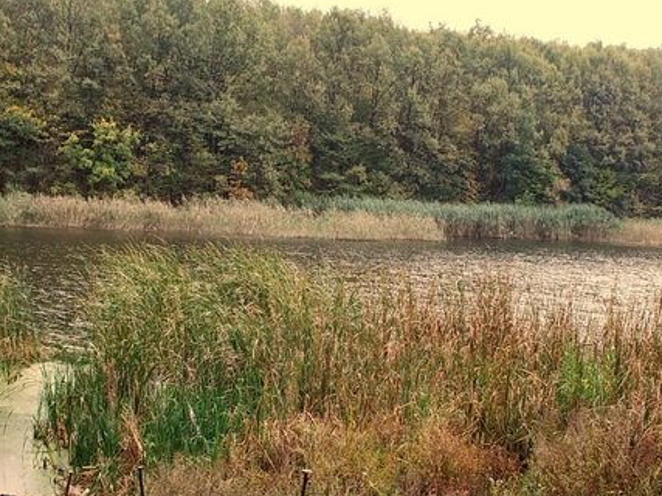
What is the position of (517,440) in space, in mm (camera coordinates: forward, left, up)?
(7737, -1698, -1762)

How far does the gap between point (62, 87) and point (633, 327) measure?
46.9 metres

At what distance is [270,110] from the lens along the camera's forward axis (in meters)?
56.1

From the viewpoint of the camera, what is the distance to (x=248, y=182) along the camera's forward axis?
175 feet

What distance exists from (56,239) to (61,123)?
2320 cm

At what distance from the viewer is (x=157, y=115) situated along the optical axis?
5306 cm

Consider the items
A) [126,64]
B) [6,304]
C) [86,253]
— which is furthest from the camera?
[126,64]

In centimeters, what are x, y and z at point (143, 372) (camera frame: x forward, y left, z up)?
(865, 189, -126)

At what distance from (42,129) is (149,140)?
6990 mm

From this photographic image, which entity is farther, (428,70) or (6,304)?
(428,70)

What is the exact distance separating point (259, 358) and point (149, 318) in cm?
136

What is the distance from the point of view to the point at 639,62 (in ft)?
238

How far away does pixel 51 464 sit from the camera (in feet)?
24.7

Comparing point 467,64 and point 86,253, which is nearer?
point 86,253

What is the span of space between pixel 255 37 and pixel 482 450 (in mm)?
53261

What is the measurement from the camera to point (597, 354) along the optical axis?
29.2ft

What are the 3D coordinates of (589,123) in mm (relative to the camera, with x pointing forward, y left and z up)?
(66509, -19958, 9587)

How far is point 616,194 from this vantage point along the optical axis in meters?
64.8

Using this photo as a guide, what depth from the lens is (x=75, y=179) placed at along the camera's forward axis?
5017cm

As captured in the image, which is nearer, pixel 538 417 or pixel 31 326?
pixel 538 417

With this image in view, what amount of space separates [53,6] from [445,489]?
52420 millimetres

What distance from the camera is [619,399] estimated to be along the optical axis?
794 centimetres

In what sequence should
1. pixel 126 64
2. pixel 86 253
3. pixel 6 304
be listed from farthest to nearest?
pixel 126 64
pixel 86 253
pixel 6 304
